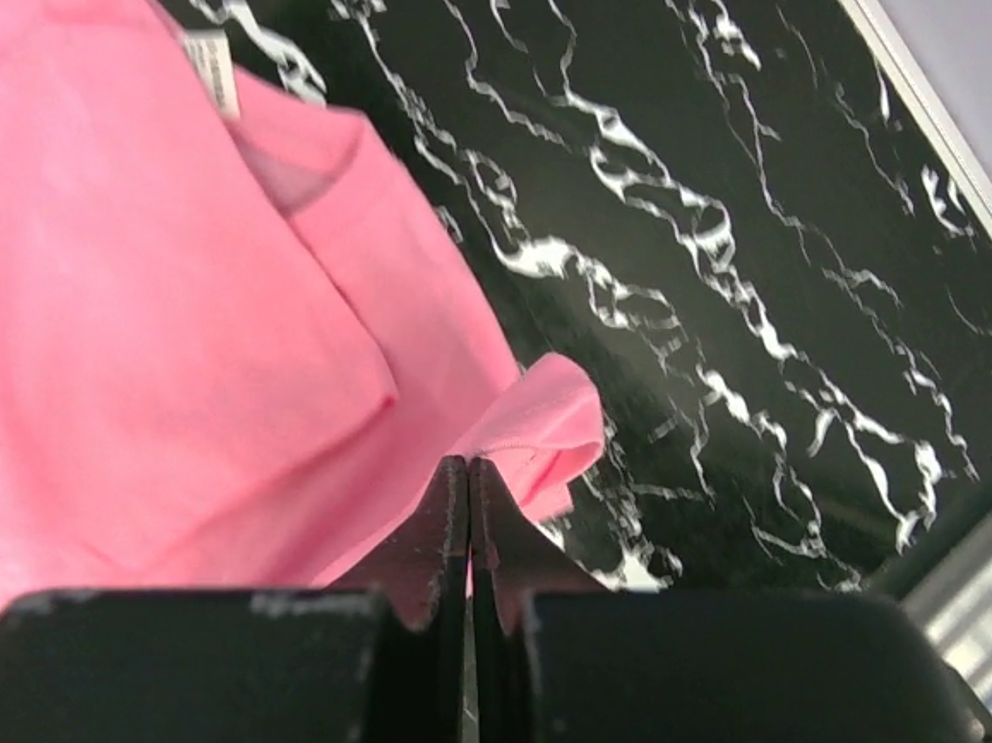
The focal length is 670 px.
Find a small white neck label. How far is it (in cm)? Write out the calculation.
Location: (213, 71)
Opposite edges: (204, 31), (220, 112)
Size in pixels = √((220 - 204)² + (112 - 31)²) = 83 px
True size ≈ 3.1 cm
Depth = focal length × true size / size in pixels = 670 × 3.1 / 83 = 25.0 cm
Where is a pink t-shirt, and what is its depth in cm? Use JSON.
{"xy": [143, 314], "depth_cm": 24.8}
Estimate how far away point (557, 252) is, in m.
0.283
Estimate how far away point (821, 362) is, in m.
0.313
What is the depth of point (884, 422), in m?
0.324
